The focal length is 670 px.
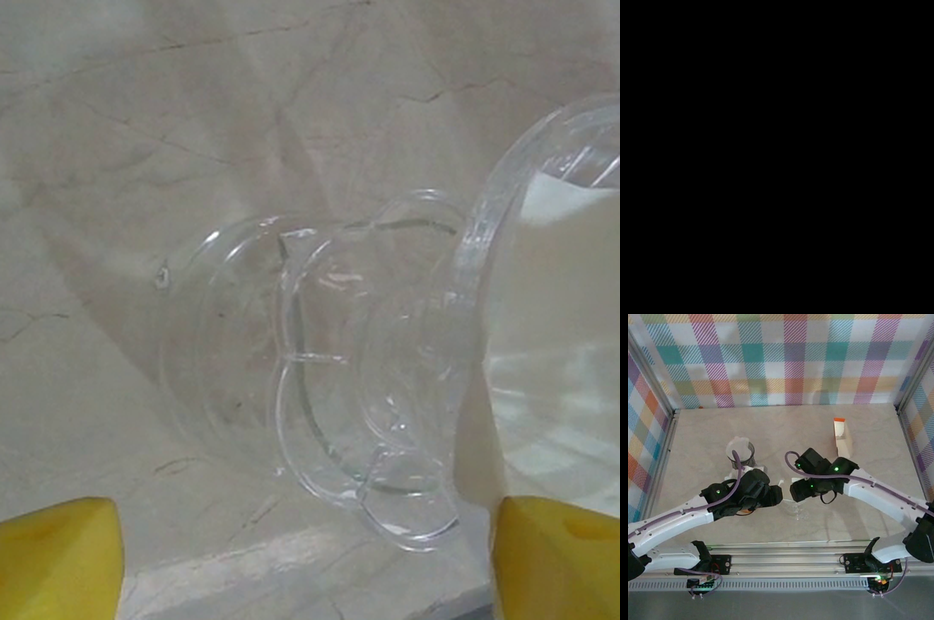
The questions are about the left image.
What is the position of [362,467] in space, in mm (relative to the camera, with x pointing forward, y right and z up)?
(293, 23, -67)

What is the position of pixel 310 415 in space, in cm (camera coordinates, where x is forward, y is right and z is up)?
(28.1, 0.0, -4.4)

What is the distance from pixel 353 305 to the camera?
0.960ft

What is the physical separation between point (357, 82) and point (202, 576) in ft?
0.709

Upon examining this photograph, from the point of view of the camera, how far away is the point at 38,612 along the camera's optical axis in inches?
2.63

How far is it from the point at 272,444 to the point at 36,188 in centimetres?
13.3

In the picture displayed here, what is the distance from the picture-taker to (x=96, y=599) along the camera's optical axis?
8.4cm

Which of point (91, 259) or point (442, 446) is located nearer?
point (91, 259)

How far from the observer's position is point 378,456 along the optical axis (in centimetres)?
29.5

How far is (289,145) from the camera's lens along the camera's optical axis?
0.281 m

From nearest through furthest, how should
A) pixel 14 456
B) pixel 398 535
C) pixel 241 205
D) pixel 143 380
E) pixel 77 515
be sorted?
pixel 77 515 → pixel 14 456 → pixel 143 380 → pixel 241 205 → pixel 398 535

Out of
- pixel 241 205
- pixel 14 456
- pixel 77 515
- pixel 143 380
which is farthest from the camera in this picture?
pixel 241 205

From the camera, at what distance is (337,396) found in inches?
11.32

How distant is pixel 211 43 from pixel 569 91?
0.205 m

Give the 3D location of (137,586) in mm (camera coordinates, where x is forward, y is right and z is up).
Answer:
(247, -63, -100)

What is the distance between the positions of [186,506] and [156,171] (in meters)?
0.128

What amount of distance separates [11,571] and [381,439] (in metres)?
0.238

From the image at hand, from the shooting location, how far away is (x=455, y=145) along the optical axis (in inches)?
12.69

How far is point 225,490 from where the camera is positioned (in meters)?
0.263

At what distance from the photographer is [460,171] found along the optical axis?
32.3 cm

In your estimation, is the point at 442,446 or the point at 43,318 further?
the point at 442,446

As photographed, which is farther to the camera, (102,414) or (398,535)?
(398,535)

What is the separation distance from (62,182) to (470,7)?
0.220 meters
